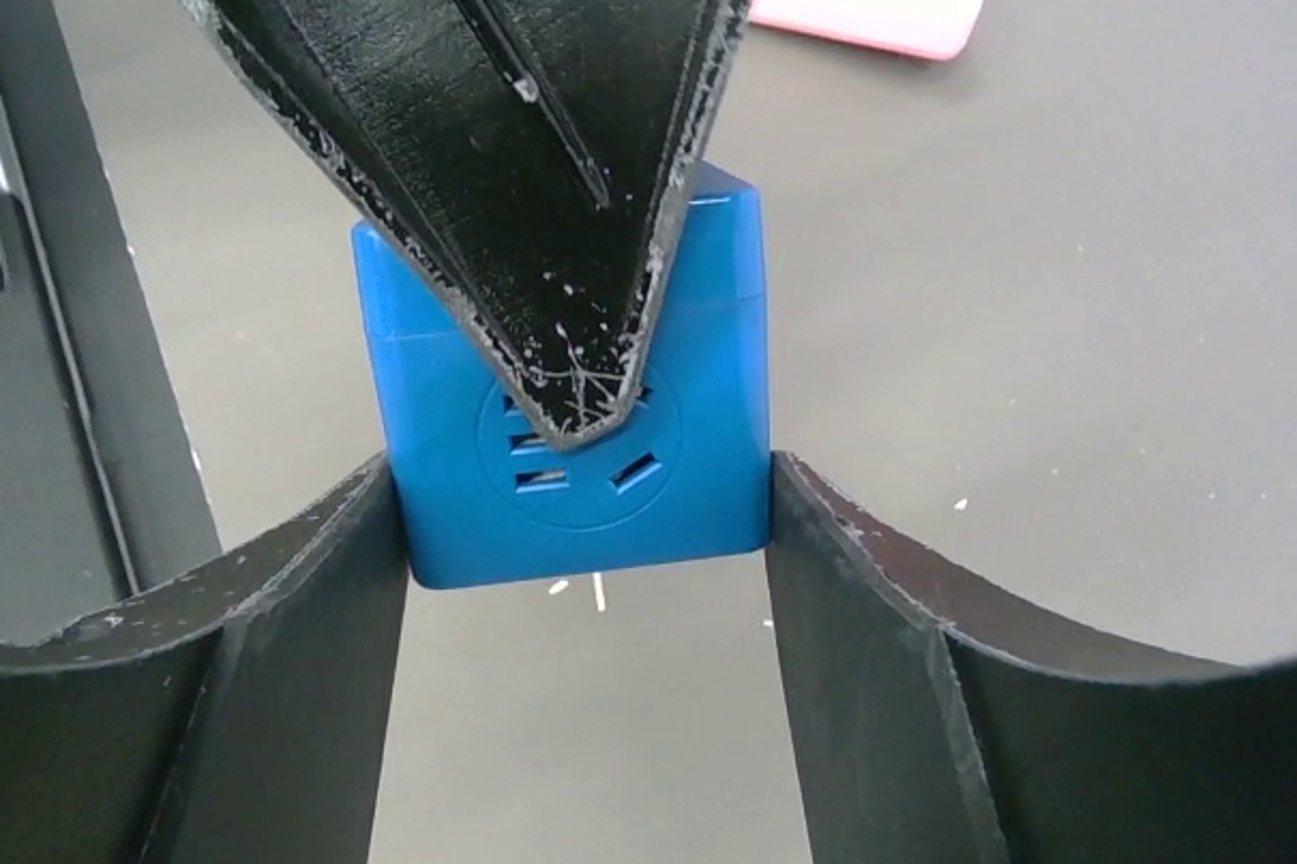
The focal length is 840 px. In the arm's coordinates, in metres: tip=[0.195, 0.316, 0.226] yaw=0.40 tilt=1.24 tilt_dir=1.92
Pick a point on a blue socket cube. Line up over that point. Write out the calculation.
Blue socket cube: at (498, 509)
Where the gripper would land: (594, 470)
Error right in the picture ≈ -0.016 m
Error up in the picture ≈ -0.010 m
Picture right, in the arm's axes = (cos(yaw), sin(yaw)) = (cos(0.40), sin(0.40)) = (0.921, 0.389)
Picture up, in the arm's axes = (-sin(yaw), cos(yaw)) = (-0.389, 0.921)
Move = error right × picture right + error up × picture up = -0.016 × (0.921, 0.389) + (-0.010) × (-0.389, 0.921) = (-0.011, -0.015) m
New position = tip + move = (0.195, 0.316) + (-0.011, -0.015) = (0.184, 0.301) m
Length of the move = √((-0.011)² + (-0.015)²) = 0.019 m
Lined up before the move (within 0.02 m)? 0.019 < 0.02, so yes
